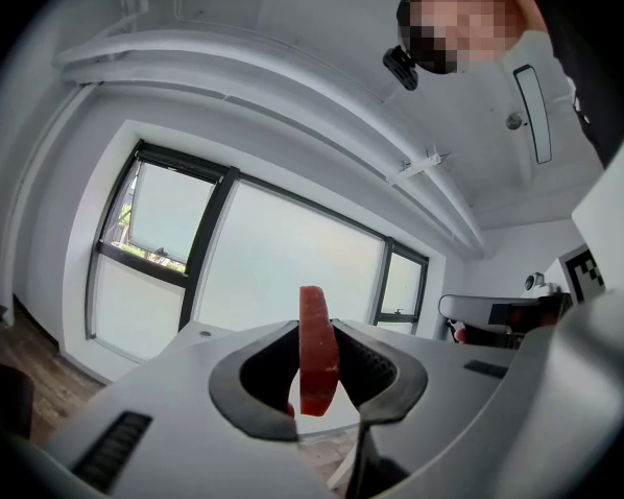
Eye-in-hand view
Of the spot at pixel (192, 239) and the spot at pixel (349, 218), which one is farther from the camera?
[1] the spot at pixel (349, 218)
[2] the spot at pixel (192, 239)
1
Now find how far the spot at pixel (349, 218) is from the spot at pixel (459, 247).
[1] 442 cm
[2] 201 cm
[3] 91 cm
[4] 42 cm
2
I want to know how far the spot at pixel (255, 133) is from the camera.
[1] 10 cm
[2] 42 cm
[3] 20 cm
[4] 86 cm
4
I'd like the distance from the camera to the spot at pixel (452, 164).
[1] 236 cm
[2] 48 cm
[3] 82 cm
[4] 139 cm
3
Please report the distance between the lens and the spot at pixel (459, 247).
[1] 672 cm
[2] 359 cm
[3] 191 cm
3
